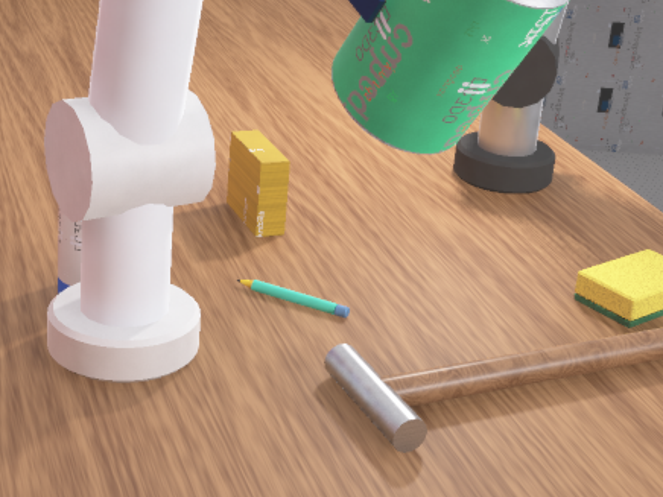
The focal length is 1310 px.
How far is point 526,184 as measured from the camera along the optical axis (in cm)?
136.4

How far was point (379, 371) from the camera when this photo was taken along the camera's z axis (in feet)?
3.302

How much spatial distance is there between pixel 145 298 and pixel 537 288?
0.380 metres

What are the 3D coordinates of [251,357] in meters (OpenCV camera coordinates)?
(-0.061, 0.084, 1.009)

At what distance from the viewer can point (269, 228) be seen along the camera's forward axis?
1214 mm

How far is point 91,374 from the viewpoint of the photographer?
3.134 feet

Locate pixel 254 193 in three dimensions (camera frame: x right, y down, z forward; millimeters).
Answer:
(-70, -50, 1205)

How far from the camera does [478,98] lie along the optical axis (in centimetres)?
60.2

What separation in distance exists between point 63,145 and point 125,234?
7.6 centimetres

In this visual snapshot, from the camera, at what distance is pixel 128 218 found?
3.044ft

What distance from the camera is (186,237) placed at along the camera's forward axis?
1.200m

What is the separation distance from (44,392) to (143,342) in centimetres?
7.7

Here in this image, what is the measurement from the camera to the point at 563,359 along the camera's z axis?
1004 mm
